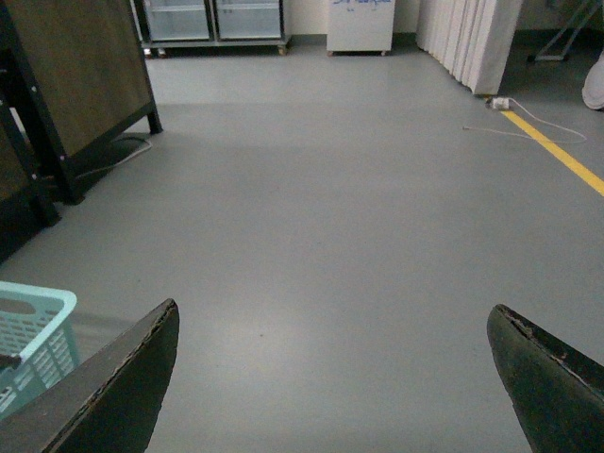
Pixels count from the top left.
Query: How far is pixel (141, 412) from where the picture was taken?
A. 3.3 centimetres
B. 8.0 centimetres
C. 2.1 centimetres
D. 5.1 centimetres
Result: B.
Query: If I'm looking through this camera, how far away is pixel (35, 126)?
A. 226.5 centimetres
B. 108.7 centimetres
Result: B.
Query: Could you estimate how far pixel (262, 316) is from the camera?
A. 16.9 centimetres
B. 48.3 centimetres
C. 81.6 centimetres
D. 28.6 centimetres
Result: C.
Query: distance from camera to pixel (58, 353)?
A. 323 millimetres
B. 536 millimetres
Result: B.
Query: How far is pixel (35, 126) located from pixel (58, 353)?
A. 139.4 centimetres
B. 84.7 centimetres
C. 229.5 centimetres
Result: B.
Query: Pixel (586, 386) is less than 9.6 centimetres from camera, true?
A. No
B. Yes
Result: B.
